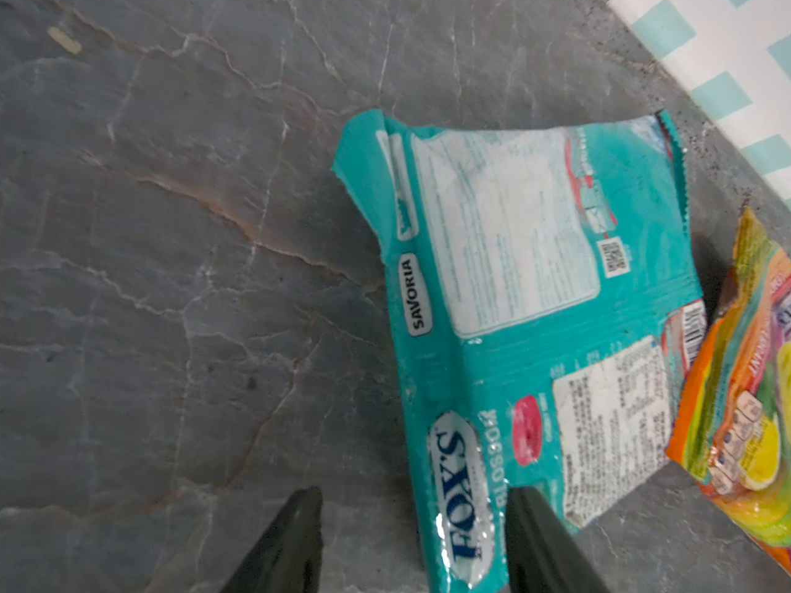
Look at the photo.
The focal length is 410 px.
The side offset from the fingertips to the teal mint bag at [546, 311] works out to 4 cm right.
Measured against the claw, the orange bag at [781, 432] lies right.
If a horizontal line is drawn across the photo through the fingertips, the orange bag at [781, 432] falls above it.
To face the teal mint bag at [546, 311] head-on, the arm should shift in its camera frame up.
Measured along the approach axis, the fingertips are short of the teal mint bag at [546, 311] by 5 cm.
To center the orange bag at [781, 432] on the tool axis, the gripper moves 16 cm right and 4 cm down.
